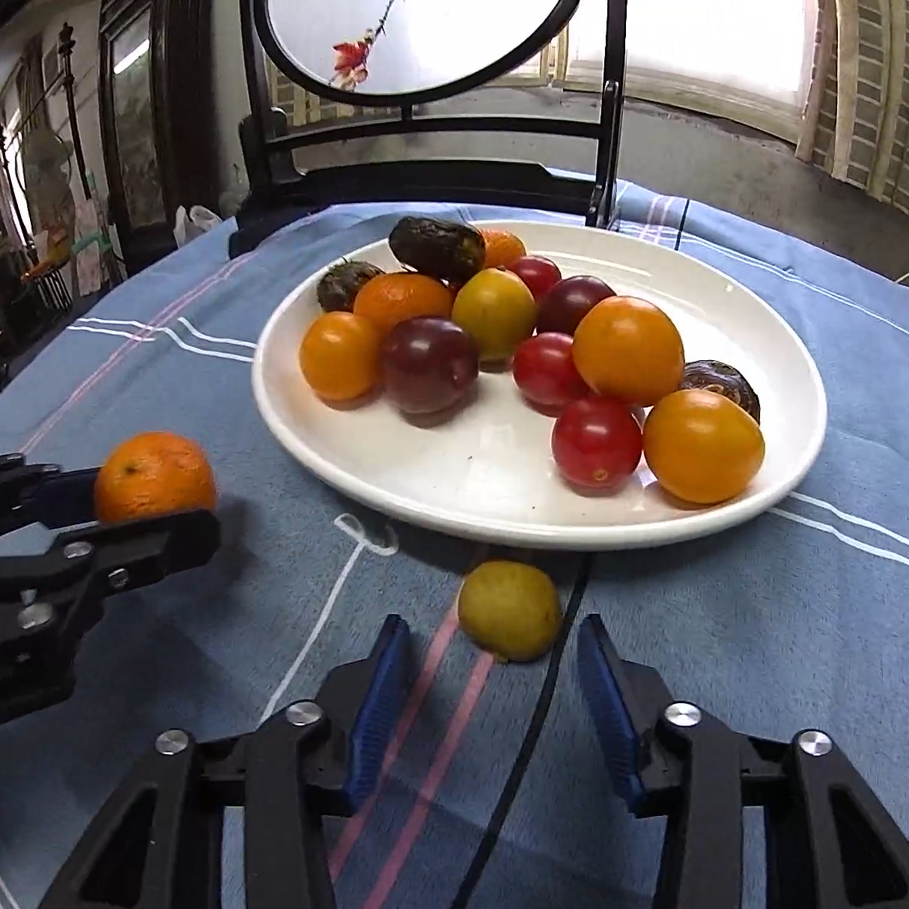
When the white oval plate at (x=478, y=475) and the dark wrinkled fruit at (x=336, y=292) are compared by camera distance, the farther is the dark wrinkled fruit.
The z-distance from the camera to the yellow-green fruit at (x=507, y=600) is 11.6 centimetres.
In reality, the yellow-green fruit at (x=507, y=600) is 2.8 centimetres wide.
